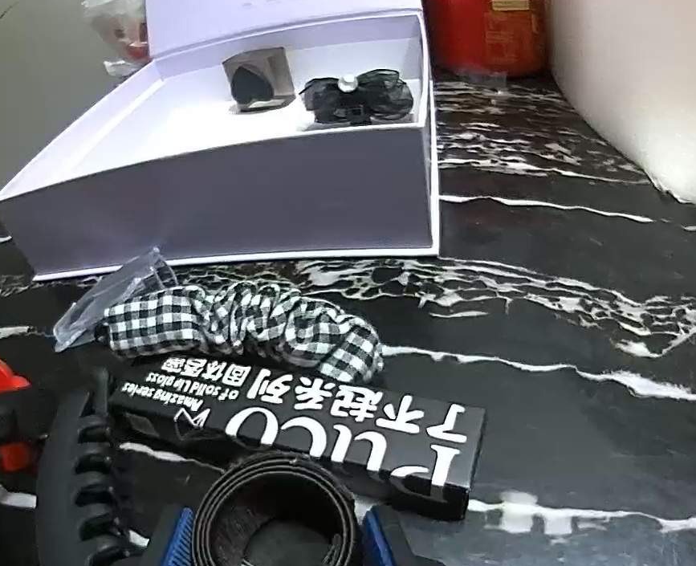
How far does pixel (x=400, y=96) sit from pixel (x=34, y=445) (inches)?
10 in
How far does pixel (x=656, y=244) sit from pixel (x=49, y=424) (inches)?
10 in
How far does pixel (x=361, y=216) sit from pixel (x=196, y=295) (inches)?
3 in
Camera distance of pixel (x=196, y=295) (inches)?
6 in
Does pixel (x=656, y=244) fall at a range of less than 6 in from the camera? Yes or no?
no
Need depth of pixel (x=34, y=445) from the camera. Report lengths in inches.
6 in
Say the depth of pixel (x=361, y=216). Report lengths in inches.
8 in
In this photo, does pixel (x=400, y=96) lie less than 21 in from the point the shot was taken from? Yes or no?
yes
